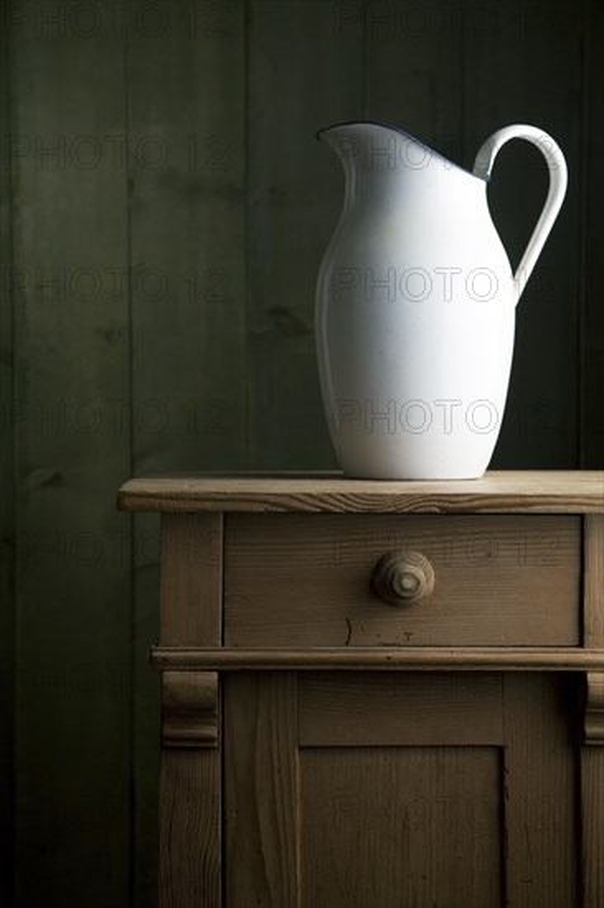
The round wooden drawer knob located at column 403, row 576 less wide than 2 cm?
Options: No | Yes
No
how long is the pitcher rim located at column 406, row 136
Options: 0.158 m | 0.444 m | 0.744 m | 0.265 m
0.158 m
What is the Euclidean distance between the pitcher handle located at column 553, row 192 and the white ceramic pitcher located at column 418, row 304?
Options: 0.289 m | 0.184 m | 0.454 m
0.184 m
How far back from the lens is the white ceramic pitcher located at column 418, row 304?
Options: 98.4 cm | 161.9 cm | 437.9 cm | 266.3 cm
161.9 cm
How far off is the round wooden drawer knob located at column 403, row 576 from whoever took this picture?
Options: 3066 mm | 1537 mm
1537 mm
